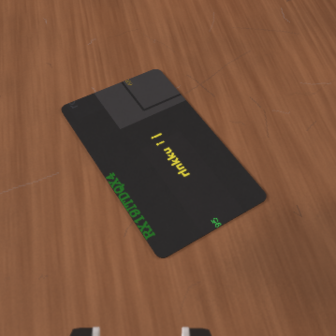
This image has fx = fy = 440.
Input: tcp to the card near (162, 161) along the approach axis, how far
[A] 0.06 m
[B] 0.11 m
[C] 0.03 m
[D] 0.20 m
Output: B
